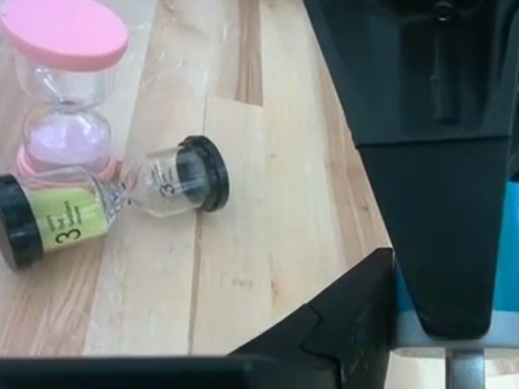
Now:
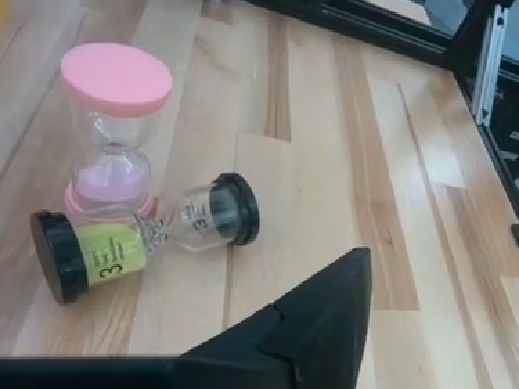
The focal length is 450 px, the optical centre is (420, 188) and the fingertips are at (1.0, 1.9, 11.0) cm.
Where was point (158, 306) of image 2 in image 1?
[122, 273]
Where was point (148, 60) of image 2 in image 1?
[99, 9]
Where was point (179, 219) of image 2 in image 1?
[143, 183]
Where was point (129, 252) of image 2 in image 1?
[88, 217]
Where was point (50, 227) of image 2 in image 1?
out of view
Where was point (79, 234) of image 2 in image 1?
[31, 198]
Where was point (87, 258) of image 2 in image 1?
[41, 222]
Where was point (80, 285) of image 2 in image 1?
[35, 251]
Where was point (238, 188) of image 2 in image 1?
[206, 152]
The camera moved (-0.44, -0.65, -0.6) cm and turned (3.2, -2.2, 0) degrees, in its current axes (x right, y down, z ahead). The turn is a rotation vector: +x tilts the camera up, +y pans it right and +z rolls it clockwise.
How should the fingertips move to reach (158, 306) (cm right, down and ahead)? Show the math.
Same point in image 1: (122, 273)
Lens distortion: small
Without the rotation = (122, 273) rotated by (-3.2, 2.2, 0) degrees = (143, 297)
Shift in x = 143 - 158 = -15 px
Pixels from centre = 143 - 420 = -277 px
Depth = (focal length · move right - pixels from centre · move ahead) / shift = (450 · (-0.44) - (-277) · (-0.6)) / (-15) = (-198 - 166.2) / (-15) = -364.2 / (-15) = 24.3 cm
Right of the camera ≈ -14.3 cm
Down from the camera ≈ 6.4 cm
Offset = (right, down, depth) - fingertips = (-14.3, 6.4, 24.3) - (1.0, 1.9, 11.0) = (-15.3, 4.5, 13.3) cm
Between the fingers? no
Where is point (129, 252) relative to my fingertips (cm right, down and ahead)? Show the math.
Same point in image 1: (88, 217)
Lens distortion: small
Without the rotation = (88, 217) rotated by (-3.2, 2.2, 0) degrees = (112, 241)
Shift in x = 112 - 129 = -17 px
Pixels from centre = 112 - 420 = -308 px
Depth = (focal length · move right - pixels from centre · move ahead) / shift = (450 · (-0.44) - (-308) · (-0.6)) / (-17) = (-198 - 184.8) / (-17) = -382.8 / (-17) = 22.5 cm
Right of the camera = (x - centre x) · depth / focal length = (129 - 420) · 22.5 / 450 = -14.6 cm
Down from the camera = (y - centre y) · depth / focal length = (252 - 188) · 22.5 / 450 = 3.2 cm
Offset = (right, down, depth) - fingertips = (-14.6, 3.2, 22.5) - (1.0, 1.9, 11.0) = (-15.6, 1.3, 11.5) cm
Between the fingers? no
